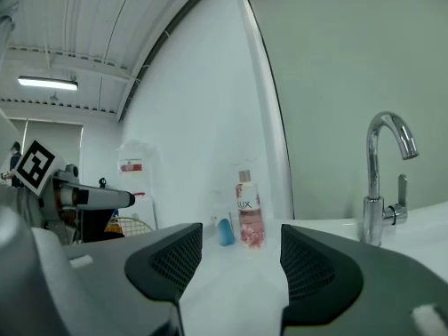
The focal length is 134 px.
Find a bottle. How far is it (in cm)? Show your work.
Location: (248, 214)
Opposite edges: (238, 210), (260, 207)
Span in pixels = √((260 − 238)² + (210 − 207)²) = 22 px
True span ≈ 5.9 cm
Distance = focal length × true span ÷ span in pixels = 134 × 5.9 ÷ 22 = 35.9 cm
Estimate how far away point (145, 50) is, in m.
1.232
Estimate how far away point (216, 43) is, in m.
0.591
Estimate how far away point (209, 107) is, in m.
0.587
